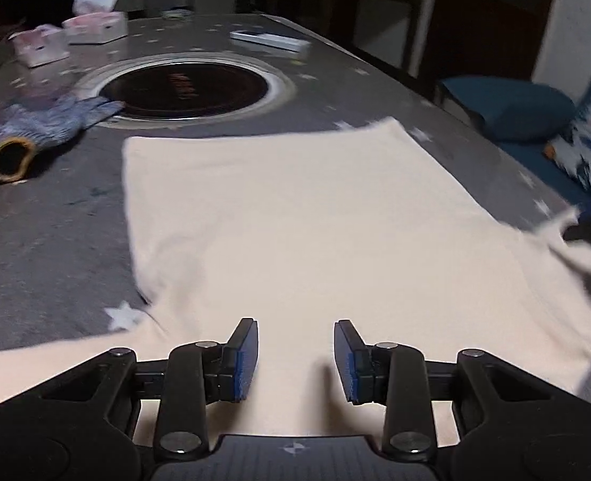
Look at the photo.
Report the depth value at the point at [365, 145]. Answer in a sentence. It's 378 mm away.
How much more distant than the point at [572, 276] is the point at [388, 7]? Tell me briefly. Close to 2201 mm.
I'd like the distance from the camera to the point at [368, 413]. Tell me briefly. Maybe 173 mm.
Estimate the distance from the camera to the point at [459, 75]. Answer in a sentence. I'd estimate 2205 mm.
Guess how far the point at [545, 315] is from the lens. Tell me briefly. 227 mm or so.
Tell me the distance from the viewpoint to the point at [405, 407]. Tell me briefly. Depth: 73 mm.
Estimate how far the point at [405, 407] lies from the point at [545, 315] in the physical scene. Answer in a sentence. They're about 214 mm apart.
